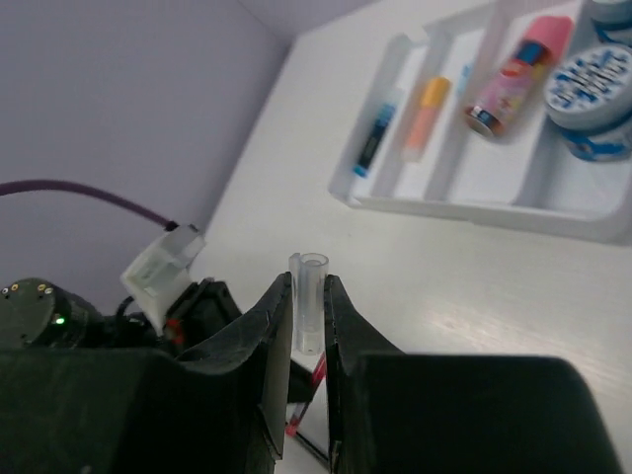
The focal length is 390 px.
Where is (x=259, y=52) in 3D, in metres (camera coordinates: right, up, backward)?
(-0.156, 0.432, -0.918)

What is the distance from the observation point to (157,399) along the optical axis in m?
0.037

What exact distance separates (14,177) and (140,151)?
0.213 meters

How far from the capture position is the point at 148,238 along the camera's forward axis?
2.636 ft

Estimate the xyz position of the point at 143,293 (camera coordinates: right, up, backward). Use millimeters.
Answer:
(-126, -41, -268)

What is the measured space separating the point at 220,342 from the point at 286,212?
0.567 meters

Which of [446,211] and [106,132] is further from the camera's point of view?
[106,132]

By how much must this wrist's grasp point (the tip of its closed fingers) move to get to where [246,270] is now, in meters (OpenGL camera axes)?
(-0.128, -0.042, -0.514)

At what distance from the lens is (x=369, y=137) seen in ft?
1.816

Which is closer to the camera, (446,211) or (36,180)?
(446,211)

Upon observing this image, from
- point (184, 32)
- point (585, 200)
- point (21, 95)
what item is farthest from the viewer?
point (184, 32)

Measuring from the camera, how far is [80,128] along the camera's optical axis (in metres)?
0.707

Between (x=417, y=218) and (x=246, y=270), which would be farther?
(x=246, y=270)

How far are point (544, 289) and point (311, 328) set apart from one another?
258 millimetres

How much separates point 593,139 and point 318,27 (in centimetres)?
70.7

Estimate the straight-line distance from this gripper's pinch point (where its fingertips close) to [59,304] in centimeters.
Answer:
20.8

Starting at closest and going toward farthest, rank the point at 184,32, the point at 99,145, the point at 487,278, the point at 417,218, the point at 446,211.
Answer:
the point at 487,278 → the point at 446,211 → the point at 417,218 → the point at 99,145 → the point at 184,32

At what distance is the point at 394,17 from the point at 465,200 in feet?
1.353

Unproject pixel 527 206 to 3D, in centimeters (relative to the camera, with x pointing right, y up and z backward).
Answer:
(18.0, 2.4, -34.1)

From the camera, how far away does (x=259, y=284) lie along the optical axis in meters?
0.618

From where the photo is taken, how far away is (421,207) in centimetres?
42.3

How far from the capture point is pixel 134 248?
0.788 m

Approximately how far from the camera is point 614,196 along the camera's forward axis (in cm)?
30.9

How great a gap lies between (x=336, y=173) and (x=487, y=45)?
238 mm

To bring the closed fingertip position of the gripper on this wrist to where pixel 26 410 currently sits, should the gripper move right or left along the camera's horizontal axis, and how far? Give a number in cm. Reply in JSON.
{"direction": "left", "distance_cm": 1.9}

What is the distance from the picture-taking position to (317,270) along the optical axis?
0.139m

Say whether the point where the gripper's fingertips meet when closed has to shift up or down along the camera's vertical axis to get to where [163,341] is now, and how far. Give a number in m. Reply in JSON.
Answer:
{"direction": "down", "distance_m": 0.058}
